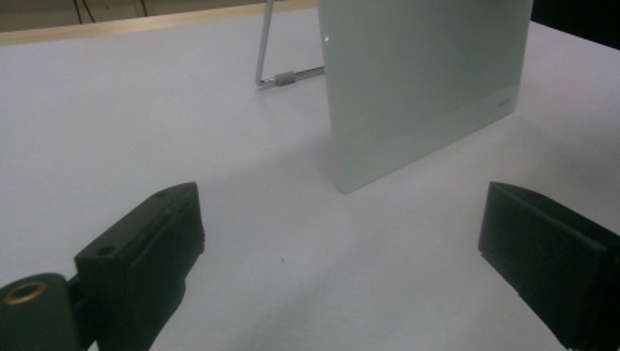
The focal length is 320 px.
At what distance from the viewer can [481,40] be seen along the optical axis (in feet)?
0.77

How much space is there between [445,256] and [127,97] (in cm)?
29.3

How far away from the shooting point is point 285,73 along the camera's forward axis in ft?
1.02

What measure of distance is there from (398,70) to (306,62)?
0.622ft

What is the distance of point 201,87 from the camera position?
310 millimetres

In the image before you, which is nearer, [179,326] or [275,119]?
[179,326]

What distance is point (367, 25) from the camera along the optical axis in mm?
176

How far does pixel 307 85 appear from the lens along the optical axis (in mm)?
318

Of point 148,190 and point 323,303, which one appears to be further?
point 148,190

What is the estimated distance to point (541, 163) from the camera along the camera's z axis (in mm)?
243

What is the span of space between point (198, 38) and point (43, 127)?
0.23 m

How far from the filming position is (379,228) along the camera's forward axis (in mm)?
187

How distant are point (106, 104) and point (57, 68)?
11.6cm

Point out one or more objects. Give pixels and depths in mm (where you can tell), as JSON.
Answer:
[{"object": "board", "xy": [430, 81], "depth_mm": 217}, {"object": "wire stand", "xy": [285, 78]}]

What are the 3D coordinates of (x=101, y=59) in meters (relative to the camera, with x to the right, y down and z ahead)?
(-0.235, -0.131, 0.356)

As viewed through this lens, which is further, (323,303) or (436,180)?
(436,180)

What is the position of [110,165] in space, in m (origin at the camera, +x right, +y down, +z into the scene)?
(-0.136, -0.006, 0.217)

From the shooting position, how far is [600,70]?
387mm
